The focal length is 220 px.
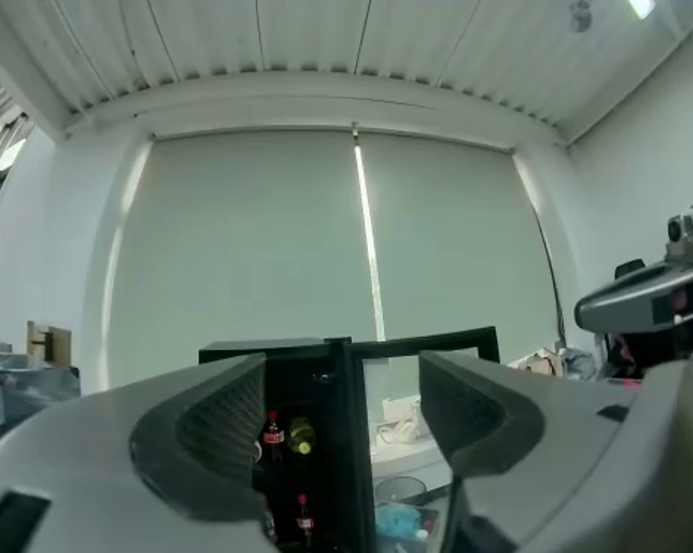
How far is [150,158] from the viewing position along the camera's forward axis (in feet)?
4.544

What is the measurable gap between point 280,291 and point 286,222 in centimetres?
46.7

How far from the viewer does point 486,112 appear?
1605 mm

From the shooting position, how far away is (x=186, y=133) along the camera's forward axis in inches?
57.39

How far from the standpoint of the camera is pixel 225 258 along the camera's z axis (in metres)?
1.334

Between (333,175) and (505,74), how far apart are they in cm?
202.2

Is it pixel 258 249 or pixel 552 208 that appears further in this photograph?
pixel 552 208

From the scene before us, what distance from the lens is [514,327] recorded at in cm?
153.0

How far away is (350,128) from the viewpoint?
1.655 meters

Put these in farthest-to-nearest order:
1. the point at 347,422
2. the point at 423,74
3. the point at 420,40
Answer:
the point at 423,74, the point at 420,40, the point at 347,422

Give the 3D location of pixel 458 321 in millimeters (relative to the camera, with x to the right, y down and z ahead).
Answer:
(776, 329, 1469)

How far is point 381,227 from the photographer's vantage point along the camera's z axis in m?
1.521

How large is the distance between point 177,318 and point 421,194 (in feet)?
6.400

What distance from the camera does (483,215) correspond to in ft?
5.535

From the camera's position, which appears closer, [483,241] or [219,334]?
[219,334]

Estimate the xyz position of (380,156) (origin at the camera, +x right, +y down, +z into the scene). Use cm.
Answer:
(28.4, -98.5, 164.9)

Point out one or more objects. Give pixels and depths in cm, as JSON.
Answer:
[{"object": "yellowish bottle", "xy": [302, 436], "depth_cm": 69.6}, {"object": "soda bottle", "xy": [272, 433], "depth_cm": 64.7}]

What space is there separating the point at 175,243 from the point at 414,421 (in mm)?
1896
